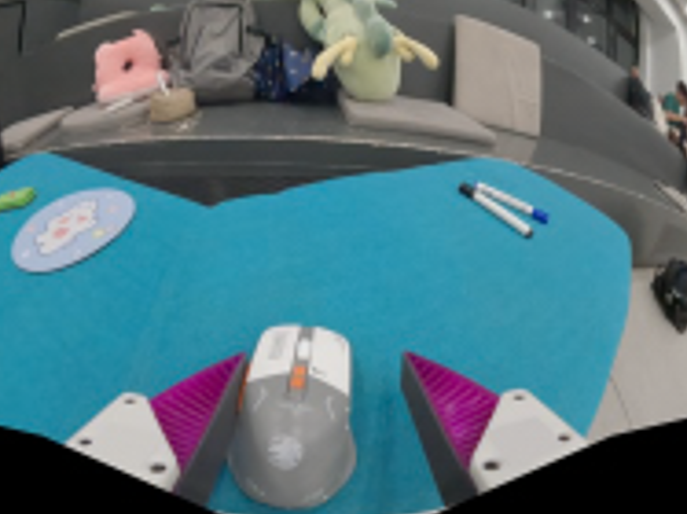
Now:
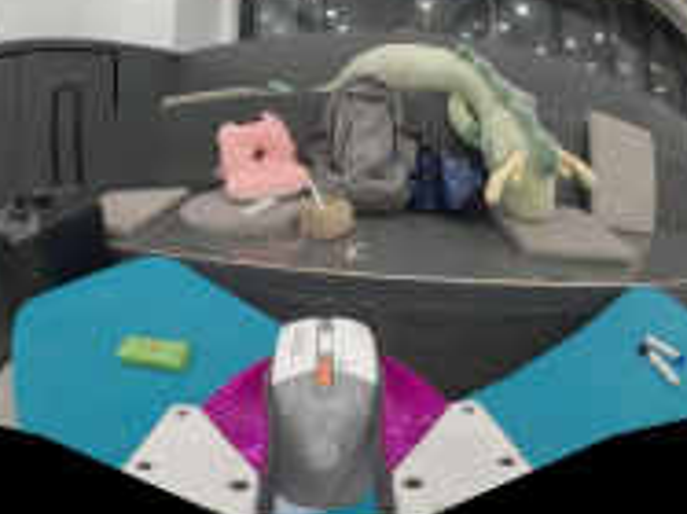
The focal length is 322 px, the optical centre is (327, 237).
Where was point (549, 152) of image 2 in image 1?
[380, 33]
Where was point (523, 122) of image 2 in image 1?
[361, 12]
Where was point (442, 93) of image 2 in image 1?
out of view
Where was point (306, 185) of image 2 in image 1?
[158, 82]
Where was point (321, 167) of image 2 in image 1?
[176, 67]
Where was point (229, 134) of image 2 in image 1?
[104, 51]
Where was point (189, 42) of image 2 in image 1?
out of view
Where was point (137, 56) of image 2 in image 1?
[42, 1]
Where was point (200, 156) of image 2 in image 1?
[83, 76]
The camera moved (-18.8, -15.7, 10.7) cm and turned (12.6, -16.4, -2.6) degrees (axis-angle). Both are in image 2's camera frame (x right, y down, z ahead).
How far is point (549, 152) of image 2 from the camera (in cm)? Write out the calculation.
Match in image 1: (380, 33)
Lens distortion: too large to triangulate
Depth ≈ 67.3 cm
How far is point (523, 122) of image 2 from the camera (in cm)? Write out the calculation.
Match in image 1: (361, 12)
Lens distortion: too large to triangulate
Depth ≈ 74.5 cm
